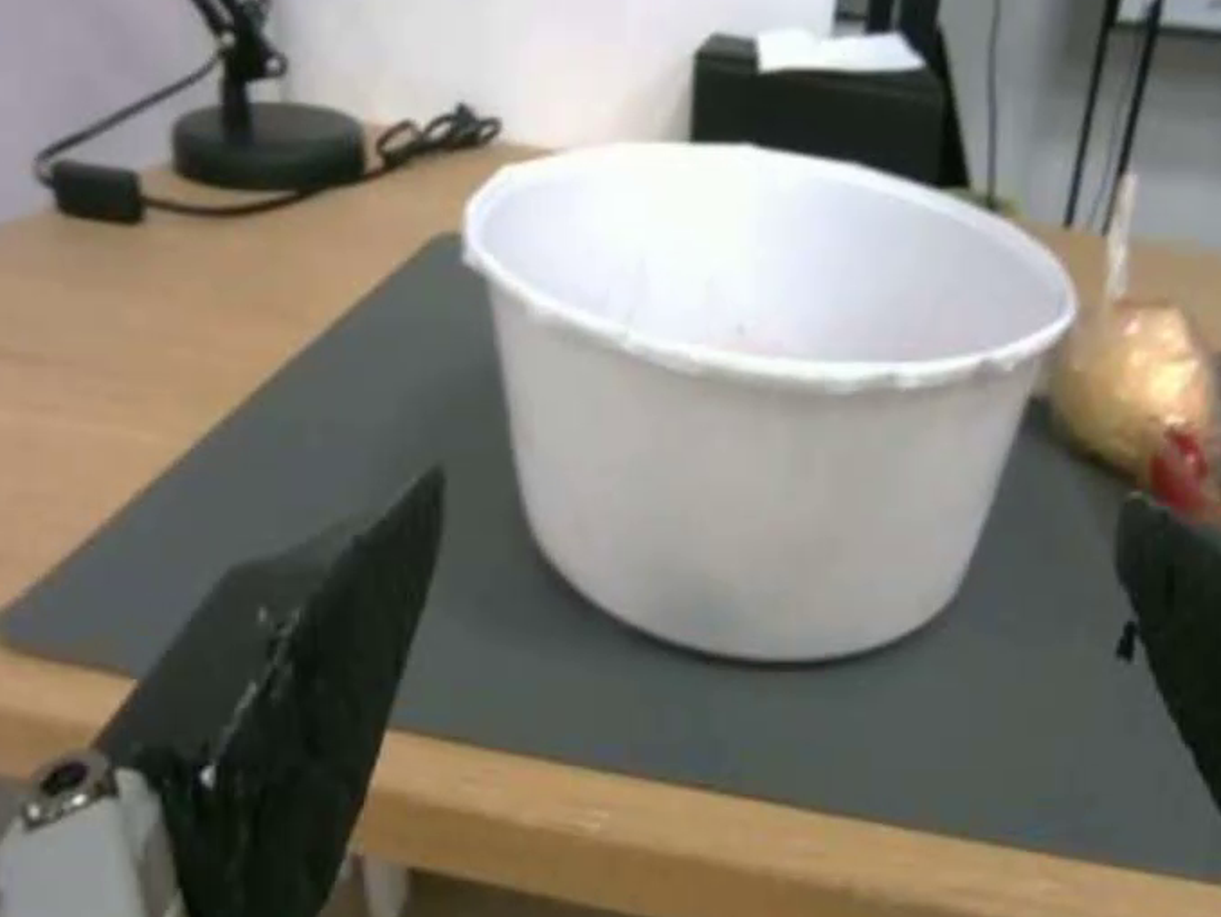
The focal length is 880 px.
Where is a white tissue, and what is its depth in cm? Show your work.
Pixel: (784, 49)
Endpoints: (757, 51), (911, 49)
Apparent span = √((911 - 757)² + (51 - 49)²) = 154 px
Physical span ≈ 13.1 cm
Distance = focal length · physical span / apparent span = 880 · 13.1 / 154 = 74.9 cm
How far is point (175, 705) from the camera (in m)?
0.082
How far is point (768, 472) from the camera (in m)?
0.277
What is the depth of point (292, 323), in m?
0.498
